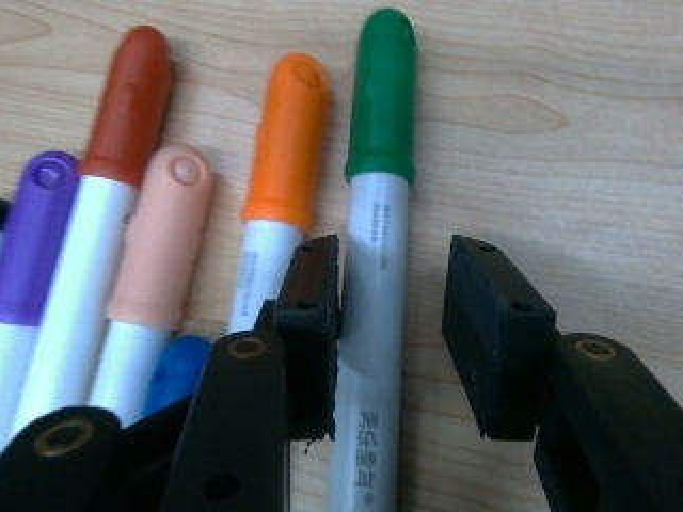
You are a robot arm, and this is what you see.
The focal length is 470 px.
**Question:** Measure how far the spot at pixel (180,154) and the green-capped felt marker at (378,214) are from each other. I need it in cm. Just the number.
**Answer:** 5.4

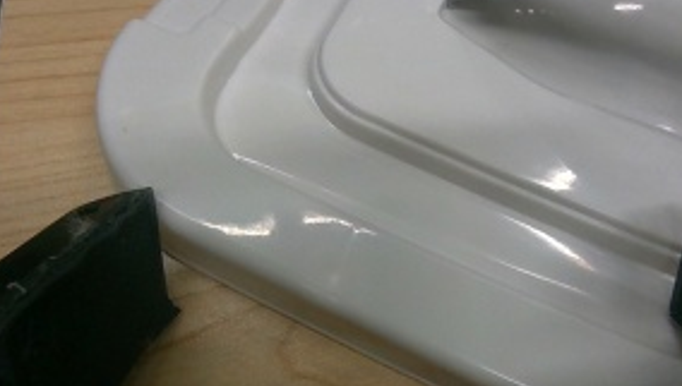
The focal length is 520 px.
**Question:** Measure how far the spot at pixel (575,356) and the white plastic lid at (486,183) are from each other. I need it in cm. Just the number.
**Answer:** 3.7

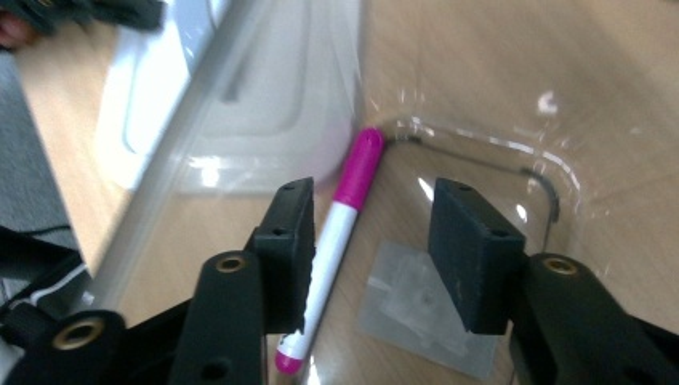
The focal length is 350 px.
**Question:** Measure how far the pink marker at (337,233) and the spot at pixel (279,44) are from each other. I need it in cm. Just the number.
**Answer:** 13.0

